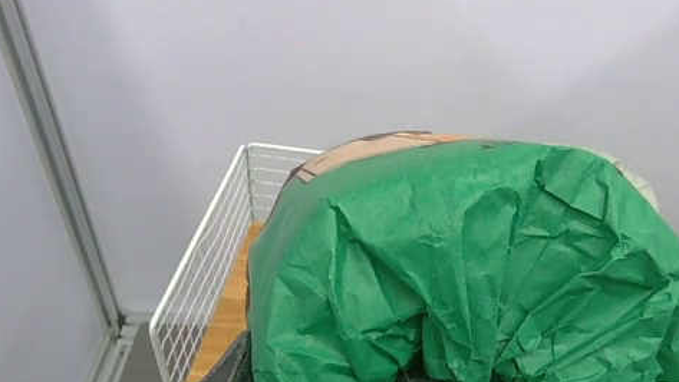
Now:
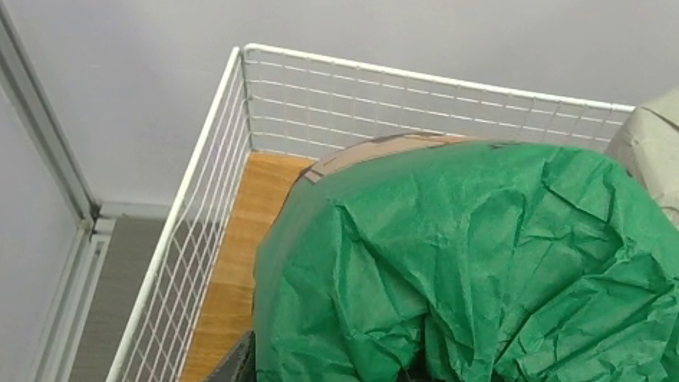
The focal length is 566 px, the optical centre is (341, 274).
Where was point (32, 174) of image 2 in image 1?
[72, 281]
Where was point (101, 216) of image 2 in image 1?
[126, 323]
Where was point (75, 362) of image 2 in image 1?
out of view
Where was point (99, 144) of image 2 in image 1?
[130, 257]
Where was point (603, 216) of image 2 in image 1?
moved
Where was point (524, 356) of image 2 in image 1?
moved
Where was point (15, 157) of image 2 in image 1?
[61, 265]
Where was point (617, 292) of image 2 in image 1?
moved
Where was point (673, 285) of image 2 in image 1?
moved
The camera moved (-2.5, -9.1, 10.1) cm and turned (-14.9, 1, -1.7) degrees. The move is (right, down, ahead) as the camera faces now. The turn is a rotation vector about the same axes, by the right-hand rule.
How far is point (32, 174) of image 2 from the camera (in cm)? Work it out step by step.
In image 1: (72, 281)
Lens distortion: small
Without the rotation = (72, 281) rotated by (14.9, -1, 1.7) degrees = (53, 122)
Disparity in y = 122 − 174 = -52 px
Pixels from centre = 122 − 274 = -152 px
Depth = (focal length × move down − pixels from centre × move ahead) ÷ disparity = (566 × (-9.1) − (-152) × 10.1) ÷ (-52) = (-5150.6 − (-1535.2)) ÷ (-52) = -3615.4 ÷ (-52) = 69.5 cm
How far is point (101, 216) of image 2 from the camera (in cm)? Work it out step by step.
In image 1: (126, 323)
Lens distortion: small
Without the rotation = (126, 323) rotated by (14.9, -1, 1.7) degrees = (113, 168)
Disparity in y = 168 − 216 = -48 px
Pixels from centre = 168 − 274 = -106 px
Depth = (focal length × move down − pixels from centre × move ahead) ÷ disparity = (566 × (-9.1) − (-106) × 10.1) ÷ (-48) = (-5150.6 − (-1070.6)) ÷ (-48) = -4080 ÷ (-48) = 85.0 cm
